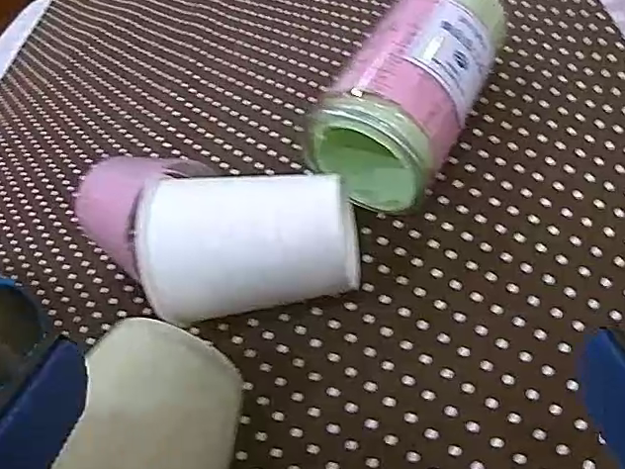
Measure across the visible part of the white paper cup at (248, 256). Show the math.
Physical size ~ 5.9 cm
Edge pixels: (238, 178), (255, 309)
Size in pixels = sqrt((255 - 238)**2 + (309 - 178)**2) = 132 px
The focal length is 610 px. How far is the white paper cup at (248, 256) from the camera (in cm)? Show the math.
Distance from the camera = focal length * physical size / size in pixels = 610 * 5.9 / 132 = 27.3 cm
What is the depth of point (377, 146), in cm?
27.6
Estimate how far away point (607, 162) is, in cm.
28.1
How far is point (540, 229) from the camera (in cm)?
27.0
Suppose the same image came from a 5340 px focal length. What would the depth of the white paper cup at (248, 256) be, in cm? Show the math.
Distance from the camera = focal length * physical size / size in pixels = 5340 * 5.9 / 132 = 238.7 cm
